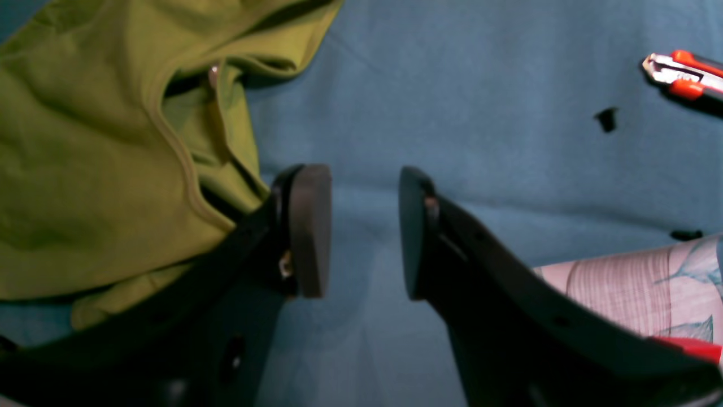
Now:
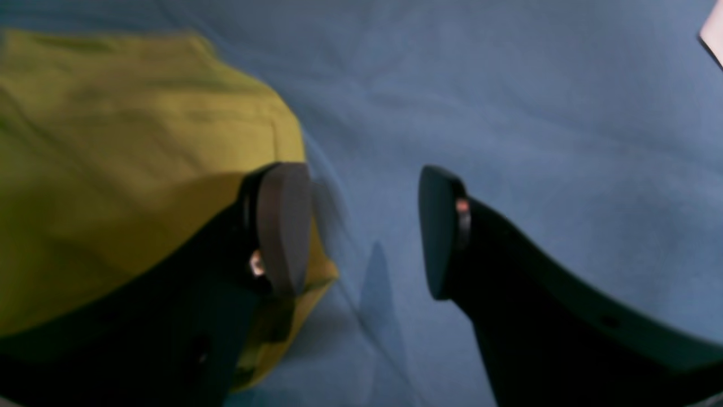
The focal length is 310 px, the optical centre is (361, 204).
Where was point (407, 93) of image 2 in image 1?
out of view
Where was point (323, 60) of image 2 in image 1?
out of view
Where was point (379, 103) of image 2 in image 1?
out of view
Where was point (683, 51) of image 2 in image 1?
out of view
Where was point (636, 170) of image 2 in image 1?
out of view
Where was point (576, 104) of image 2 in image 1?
out of view
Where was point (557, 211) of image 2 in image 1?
out of view
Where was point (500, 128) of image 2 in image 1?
out of view
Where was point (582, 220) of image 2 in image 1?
out of view
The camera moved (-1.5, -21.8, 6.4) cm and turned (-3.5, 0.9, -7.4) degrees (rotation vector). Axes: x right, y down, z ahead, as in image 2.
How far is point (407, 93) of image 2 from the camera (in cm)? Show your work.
In image 1: out of view, so can't triangulate
Depth ~ 16.9 cm
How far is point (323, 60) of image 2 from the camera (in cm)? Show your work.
In image 1: out of view, so can't triangulate
Depth ~ 17.5 cm
